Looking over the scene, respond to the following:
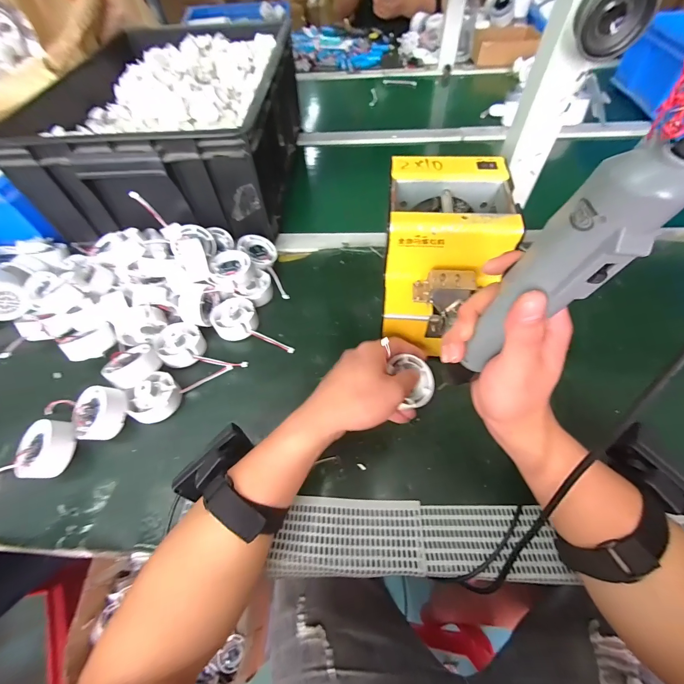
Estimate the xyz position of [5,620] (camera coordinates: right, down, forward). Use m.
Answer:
(-0.917, 0.760, 0.900)

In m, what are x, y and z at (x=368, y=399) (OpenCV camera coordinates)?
(0.022, 0.048, 0.274)

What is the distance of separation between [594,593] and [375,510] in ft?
0.57

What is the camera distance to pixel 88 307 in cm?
42.9

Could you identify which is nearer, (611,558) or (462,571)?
(611,558)

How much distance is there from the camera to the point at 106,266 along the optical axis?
47.9cm

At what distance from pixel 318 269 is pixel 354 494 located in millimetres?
313

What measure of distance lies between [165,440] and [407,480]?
0.857 feet

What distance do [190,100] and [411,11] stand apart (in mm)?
937

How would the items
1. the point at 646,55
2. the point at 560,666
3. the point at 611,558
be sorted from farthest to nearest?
the point at 646,55
the point at 560,666
the point at 611,558

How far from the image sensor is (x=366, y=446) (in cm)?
34.0

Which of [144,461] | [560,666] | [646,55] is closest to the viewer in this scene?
[144,461]

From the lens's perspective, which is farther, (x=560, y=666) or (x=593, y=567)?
(x=560, y=666)

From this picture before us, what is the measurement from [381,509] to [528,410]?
6.47 inches

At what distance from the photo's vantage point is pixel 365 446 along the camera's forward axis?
0.34m

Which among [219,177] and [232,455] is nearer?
[232,455]

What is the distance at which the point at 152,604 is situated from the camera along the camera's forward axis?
23.7 centimetres

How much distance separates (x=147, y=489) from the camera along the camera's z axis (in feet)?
1.09

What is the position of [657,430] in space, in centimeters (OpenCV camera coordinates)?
(44.5, 12.5, 46.6)

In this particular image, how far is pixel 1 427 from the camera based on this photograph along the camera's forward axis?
0.46 m

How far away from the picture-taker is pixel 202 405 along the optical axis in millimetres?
384

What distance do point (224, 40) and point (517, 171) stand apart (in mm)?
604

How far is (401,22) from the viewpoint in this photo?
3.506ft
